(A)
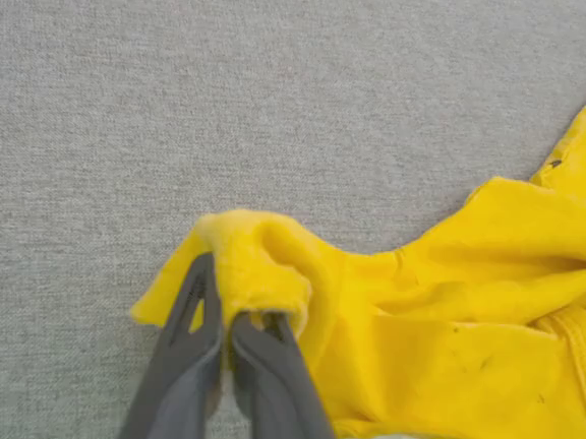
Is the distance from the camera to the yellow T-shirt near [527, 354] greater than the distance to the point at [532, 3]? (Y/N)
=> N
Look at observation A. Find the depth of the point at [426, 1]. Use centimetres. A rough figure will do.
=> About 29 cm from the camera.
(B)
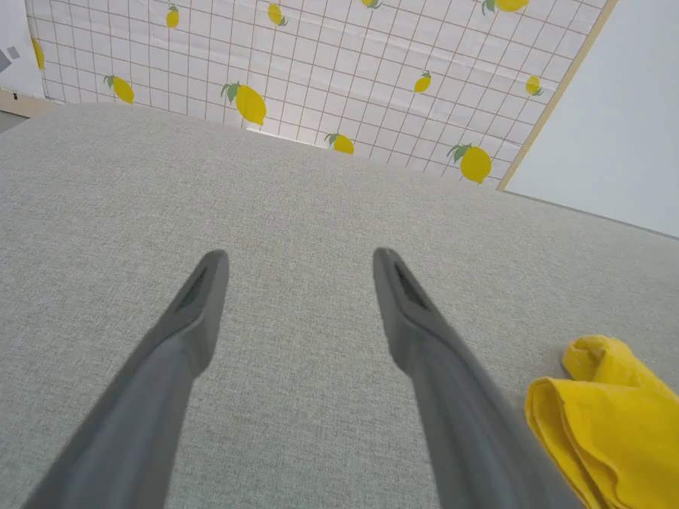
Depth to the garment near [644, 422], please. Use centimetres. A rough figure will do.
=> I'd say 21 cm.
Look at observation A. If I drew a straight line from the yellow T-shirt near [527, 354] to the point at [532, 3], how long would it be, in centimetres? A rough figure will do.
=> 26 cm or so.
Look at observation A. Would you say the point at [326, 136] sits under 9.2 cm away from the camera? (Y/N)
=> N
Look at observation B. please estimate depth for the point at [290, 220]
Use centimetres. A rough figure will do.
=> Around 30 cm.
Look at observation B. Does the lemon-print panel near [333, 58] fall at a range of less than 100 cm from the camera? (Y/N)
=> Y
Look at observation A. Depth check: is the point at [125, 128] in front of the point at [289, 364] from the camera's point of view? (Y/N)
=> N
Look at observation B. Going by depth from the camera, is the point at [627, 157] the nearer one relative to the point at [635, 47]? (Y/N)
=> N
